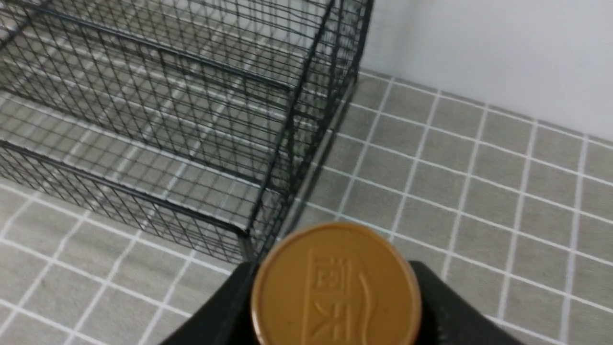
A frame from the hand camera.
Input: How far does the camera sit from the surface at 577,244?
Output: 15.0 inches.
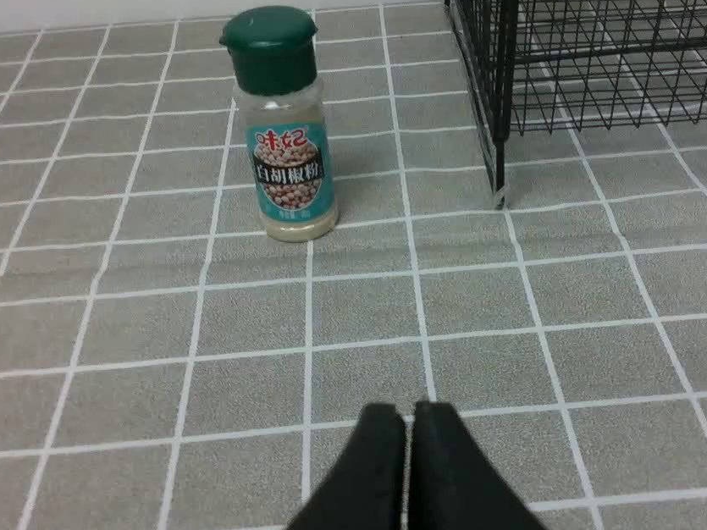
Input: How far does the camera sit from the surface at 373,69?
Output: 19.8 inches.
